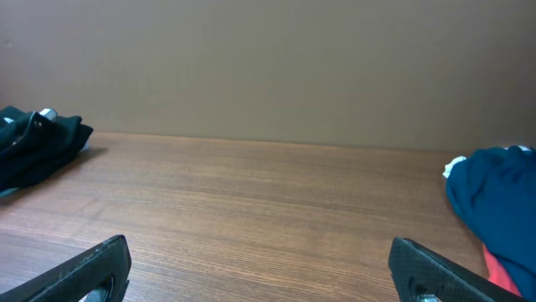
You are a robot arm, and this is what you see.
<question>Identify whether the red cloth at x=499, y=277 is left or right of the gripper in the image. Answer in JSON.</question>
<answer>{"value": "right"}</answer>
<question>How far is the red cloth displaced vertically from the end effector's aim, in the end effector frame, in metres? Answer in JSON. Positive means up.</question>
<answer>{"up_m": -0.174}</answer>
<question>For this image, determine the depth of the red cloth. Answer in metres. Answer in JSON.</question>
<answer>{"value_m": 0.290}</answer>
